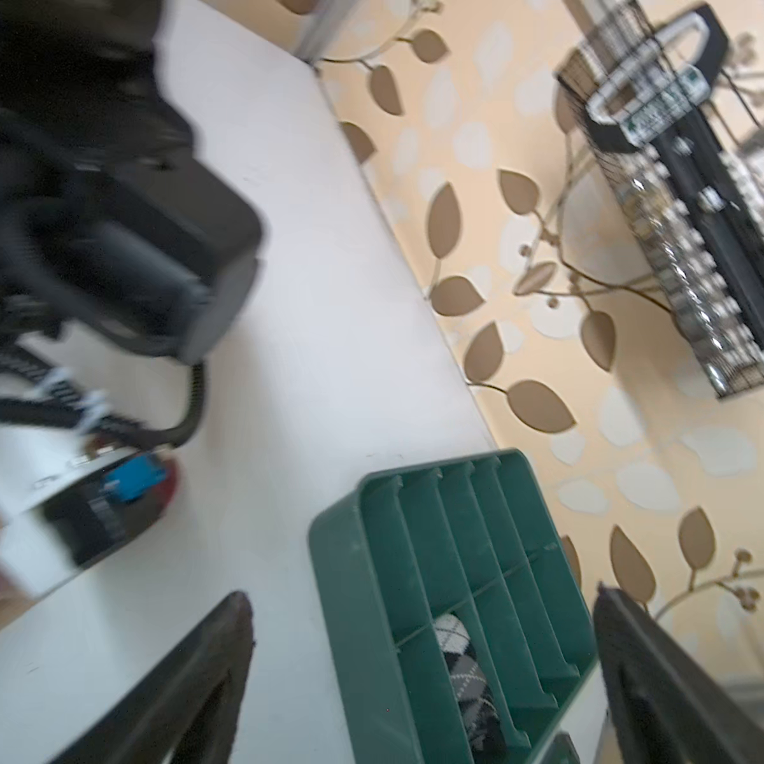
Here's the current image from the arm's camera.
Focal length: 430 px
Relative to where the hand is now, is the green tray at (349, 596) left or right?
(1) left
(2) right
(1) left
Which direction along the image's vertical axis must the gripper shift to point at the black argyle sock?
(1) up
(2) down
(2) down
Should the TCP slide left or right to align with the black argyle sock?
(1) left
(2) right
(2) right
